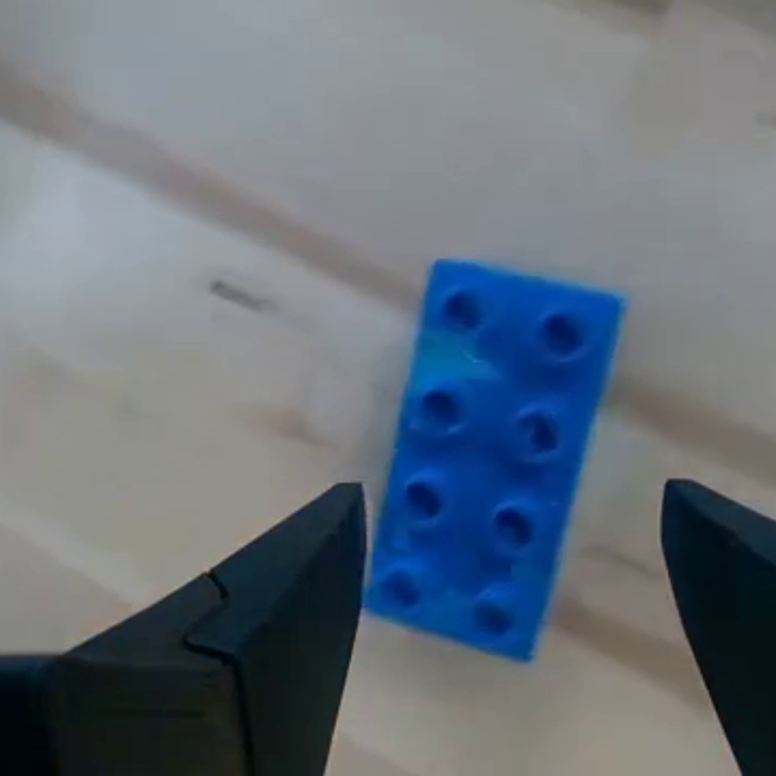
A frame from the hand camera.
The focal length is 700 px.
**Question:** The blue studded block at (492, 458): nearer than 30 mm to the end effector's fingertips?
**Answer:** Yes

